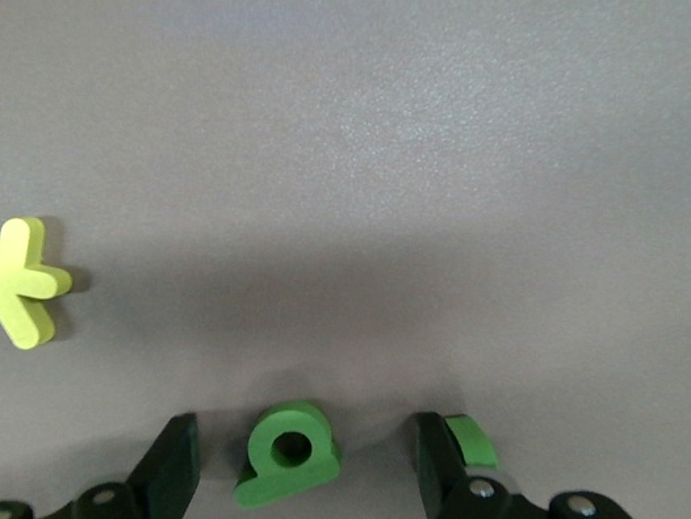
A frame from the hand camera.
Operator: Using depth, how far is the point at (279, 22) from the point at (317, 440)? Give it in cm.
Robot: About 11.3 cm.
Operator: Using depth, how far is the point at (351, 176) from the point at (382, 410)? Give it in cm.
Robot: About 6.7 cm.
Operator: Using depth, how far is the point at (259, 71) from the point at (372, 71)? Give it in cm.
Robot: About 3.0 cm.
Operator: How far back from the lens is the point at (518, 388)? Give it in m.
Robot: The depth is 0.145 m.
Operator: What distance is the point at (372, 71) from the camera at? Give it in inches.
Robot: It's 5.3 in away.
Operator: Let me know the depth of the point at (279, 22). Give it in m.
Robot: 0.133 m.
